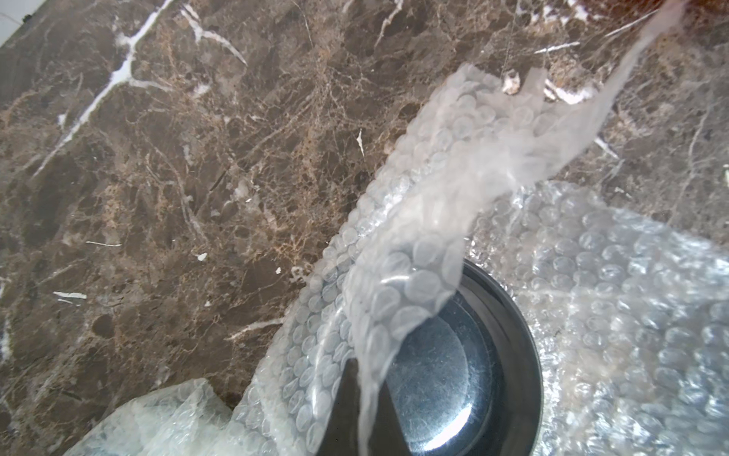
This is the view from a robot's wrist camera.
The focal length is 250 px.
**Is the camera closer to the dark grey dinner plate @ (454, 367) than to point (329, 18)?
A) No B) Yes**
B)

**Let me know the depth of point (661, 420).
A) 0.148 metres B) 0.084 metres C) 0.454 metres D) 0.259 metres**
A)

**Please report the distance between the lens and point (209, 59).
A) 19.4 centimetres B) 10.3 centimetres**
A)

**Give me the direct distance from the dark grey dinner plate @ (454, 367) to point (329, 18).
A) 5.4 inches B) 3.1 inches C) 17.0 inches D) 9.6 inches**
D)

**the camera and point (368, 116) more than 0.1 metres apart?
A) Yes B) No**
A)

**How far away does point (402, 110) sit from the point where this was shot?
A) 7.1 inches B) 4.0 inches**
A)

